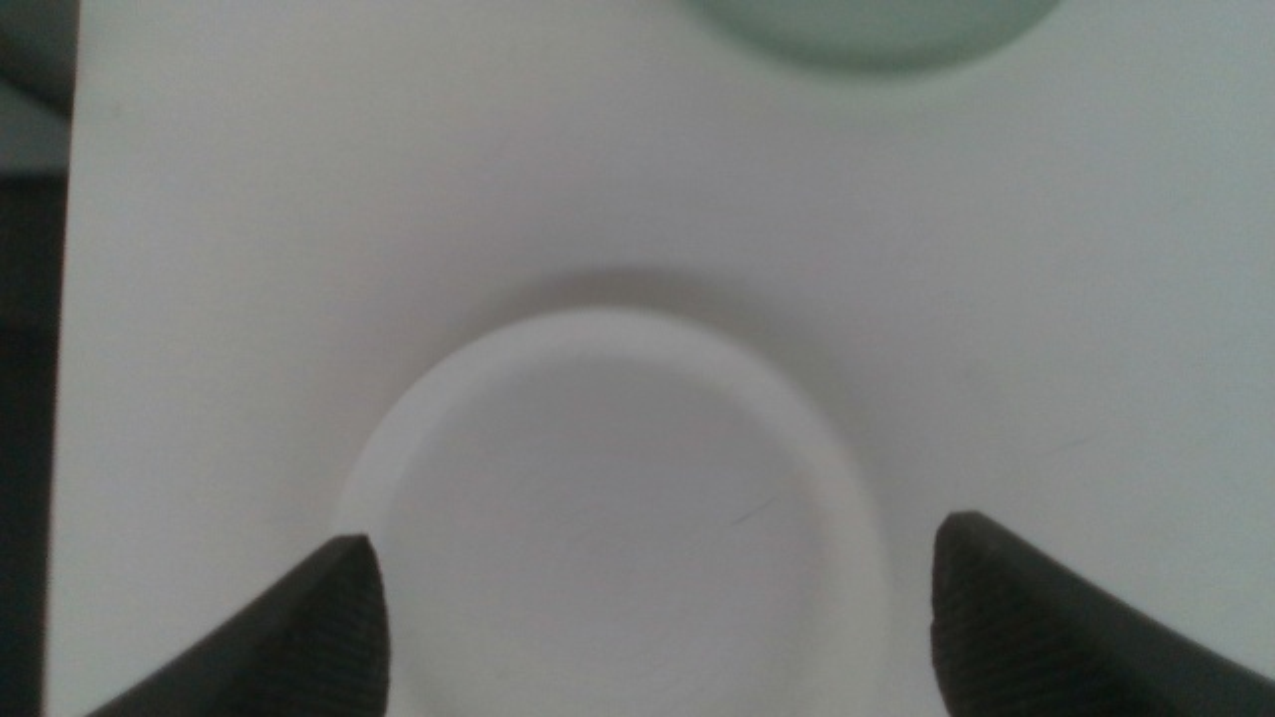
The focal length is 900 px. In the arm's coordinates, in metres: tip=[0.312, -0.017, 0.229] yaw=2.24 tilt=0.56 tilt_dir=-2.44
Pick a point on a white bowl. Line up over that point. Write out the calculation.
White bowl: at (620, 520)
Going straight down, the gripper lands at: (673, 545)
Error right in the picture ≈ -0.018 m
Error up in the picture ≈ 0.009 m
Picture right, in the arm's axes = (cos(yaw), sin(yaw)) = (cos(2.24), sin(2.24)) = (-0.620, 0.784)
Picture up, in the arm's axes = (-sin(yaw), cos(yaw)) = (-0.784, -0.620)
Move = error right × picture right + error up × picture up = -0.018 × (-0.620, 0.784) + 0.009 × (-0.784, -0.620) = (0.004, -0.020) m
Target = tip + move = (0.312, -0.017) + (0.004, -0.020) = (0.316, -0.037) m
Distance to move = √(0.004² + (-0.020)²) = 0.02040 m
Lined up already (within 0.02 m)? 0.02040 ≥ 0.02, so no
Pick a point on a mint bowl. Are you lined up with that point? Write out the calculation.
Mint bowl: at (865, 30)
Going straight down, the gripper lands at: (673, 545)
Error right in the picture ≈ 0.083 m
Error up in the picture ≈ 0.188 m
Picture right, in the arm's axes = (cos(yaw), sin(yaw)) = (cos(2.24), sin(2.24)) = (-0.620, 0.784)
Picture up, in the arm's axes = (-sin(yaw), cos(yaw)) = (-0.784, -0.620)
Move = error right × picture right + error up × picture up = 0.083 × (-0.620, 0.784) + 0.188 × (-0.784, -0.620) = (-0.199, -0.051) m
Target = tip + move = (0.312, -0.017) + (-0.199, -0.051) = (0.113, -0.068) m
Distance to move = √((-0.199)² + (-0.051)²) = 0.205 m
Lined up (within 0.02 m)? 0.205 ≥ 0.02, so no
